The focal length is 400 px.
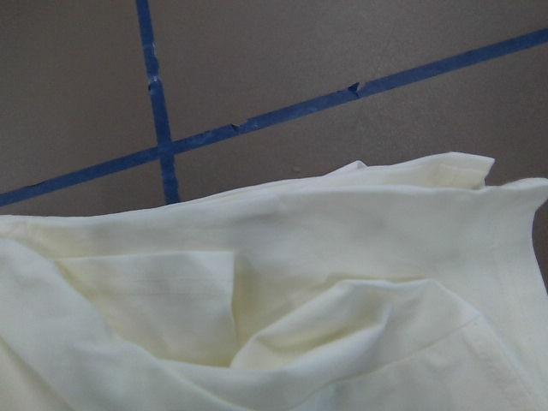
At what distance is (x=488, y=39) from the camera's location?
249 millimetres

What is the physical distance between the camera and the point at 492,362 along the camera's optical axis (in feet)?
0.588

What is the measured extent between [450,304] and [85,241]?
0.208 m

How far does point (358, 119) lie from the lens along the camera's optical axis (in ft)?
0.804

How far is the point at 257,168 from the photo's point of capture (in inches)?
9.62

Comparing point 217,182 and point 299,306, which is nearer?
point 299,306

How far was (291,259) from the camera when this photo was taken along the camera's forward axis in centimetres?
21.2

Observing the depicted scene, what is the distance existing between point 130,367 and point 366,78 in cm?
21.8

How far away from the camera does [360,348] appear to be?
18.8cm

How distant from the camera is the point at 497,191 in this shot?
0.200 m

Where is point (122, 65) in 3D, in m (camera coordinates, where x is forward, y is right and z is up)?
(0.296, -0.114, 0.104)

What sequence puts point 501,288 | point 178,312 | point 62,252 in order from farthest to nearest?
point 62,252 > point 178,312 > point 501,288

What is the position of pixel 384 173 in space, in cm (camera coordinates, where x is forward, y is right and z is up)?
(21.9, 6.1, 1.7)

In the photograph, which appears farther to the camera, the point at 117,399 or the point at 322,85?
the point at 322,85

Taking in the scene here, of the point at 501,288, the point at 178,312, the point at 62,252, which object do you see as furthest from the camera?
the point at 62,252

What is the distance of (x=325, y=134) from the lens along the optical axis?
0.244m

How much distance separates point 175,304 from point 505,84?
23.1cm

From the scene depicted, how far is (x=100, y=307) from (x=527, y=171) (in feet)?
0.817

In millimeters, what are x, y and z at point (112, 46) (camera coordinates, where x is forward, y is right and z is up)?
(305, -125, 121)

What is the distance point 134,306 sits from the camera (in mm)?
222

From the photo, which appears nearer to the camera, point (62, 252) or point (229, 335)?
point (229, 335)

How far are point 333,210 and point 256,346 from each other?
8.1 centimetres

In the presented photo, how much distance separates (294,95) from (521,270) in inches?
6.47
